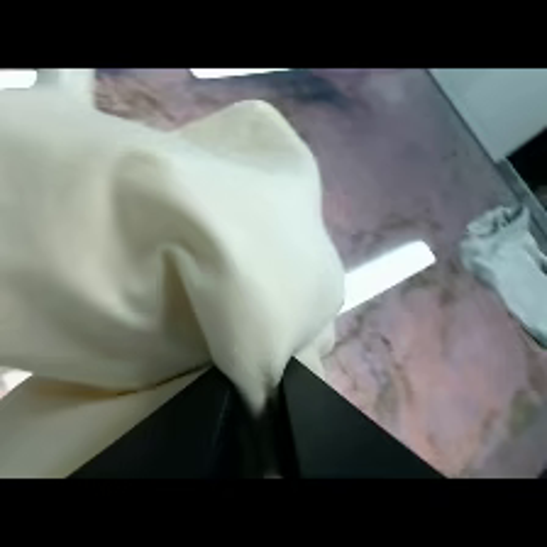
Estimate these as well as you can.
How far away from the viewer does pixel (357,203) sit? Give it in centimetres.
81 cm
Find the difference in distance from the camera, pixel (282,106) versus pixel (372,387). Give it in centimetres.
15 cm
dist pixel (343,184) to pixel (282,106)? Give it in centimetres.
14 cm
